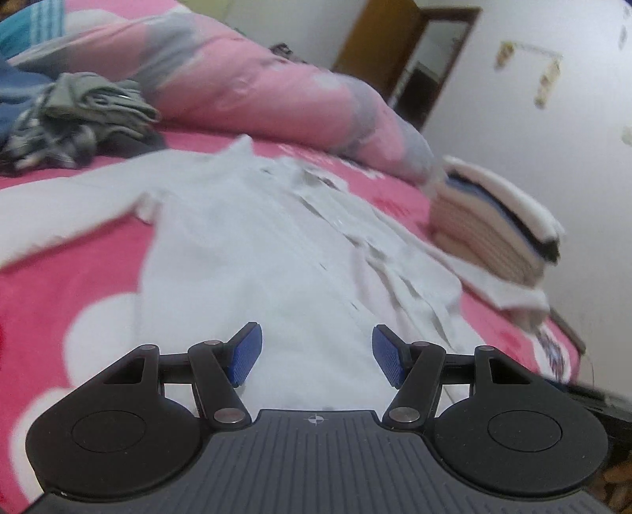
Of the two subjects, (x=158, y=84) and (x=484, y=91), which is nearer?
(x=158, y=84)

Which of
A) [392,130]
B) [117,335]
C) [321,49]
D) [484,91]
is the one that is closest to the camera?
[117,335]

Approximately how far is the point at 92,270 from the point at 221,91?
510mm

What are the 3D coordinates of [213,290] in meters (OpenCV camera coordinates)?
(-0.085, 0.024, 0.229)

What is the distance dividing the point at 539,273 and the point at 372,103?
70.1 cm

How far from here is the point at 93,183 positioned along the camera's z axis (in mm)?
255

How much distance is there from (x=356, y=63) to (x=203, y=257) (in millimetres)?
2418

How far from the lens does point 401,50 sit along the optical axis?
214.6cm

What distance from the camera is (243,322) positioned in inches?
8.65

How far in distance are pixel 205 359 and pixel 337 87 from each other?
844mm

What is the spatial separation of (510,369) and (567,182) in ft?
5.121

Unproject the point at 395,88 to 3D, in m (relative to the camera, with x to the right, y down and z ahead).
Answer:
(0.729, -1.626, 2.402)

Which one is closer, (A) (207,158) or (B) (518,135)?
(A) (207,158)

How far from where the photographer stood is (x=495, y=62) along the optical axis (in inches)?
53.52

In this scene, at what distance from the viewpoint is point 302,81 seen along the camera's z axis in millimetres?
664

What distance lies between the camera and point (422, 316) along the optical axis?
0.304 meters

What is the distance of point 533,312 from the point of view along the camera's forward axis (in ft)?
1.402

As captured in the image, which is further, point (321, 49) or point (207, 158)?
point (321, 49)

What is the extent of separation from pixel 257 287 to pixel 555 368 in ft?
1.781

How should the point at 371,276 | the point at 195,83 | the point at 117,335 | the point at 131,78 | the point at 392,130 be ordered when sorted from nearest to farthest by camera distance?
1. the point at 117,335
2. the point at 371,276
3. the point at 131,78
4. the point at 195,83
5. the point at 392,130

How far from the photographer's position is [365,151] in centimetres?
92.8

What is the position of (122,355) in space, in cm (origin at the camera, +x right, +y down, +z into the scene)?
(-12.2, 5.9, 14.9)

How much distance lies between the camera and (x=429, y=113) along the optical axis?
1917 mm
